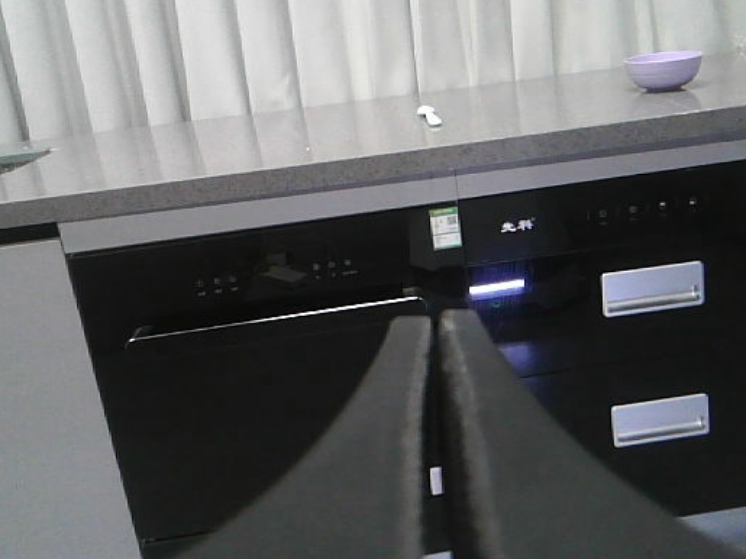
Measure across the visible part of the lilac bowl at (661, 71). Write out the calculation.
Physical size ≈ 11.4 cm
Opposite edges: (630, 74), (699, 68)
Size in the image = √((699 − 630)² + (74 − 68)²) = 69 px
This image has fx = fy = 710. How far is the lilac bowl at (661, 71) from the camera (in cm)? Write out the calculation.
Distance from the camera = focal length × physical size ÷ size in the image = 710 × 11.4 ÷ 69 = 117.3 cm
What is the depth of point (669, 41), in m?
1.701
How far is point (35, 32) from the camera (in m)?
1.642
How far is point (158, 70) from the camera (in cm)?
164.0
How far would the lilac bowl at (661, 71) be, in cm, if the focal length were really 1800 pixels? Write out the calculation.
Distance from the camera = focal length × physical size ÷ size in the image = 1800 × 11.4 ÷ 69 = 297.4 cm
